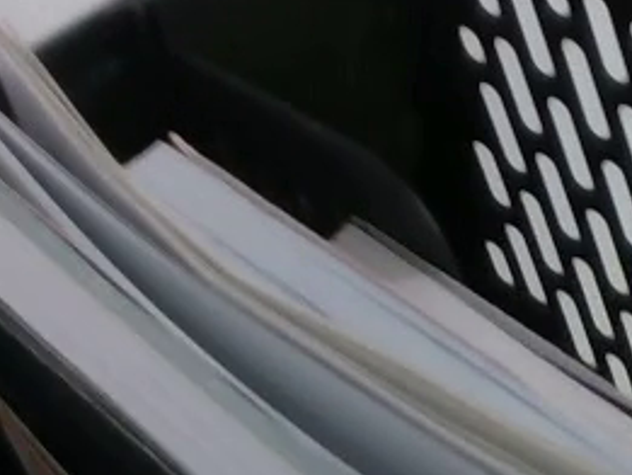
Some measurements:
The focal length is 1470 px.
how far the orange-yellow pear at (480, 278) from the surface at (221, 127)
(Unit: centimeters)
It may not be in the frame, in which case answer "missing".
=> missing
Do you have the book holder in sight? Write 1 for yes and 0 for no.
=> 1
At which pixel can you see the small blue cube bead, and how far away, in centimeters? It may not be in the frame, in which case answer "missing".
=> missing
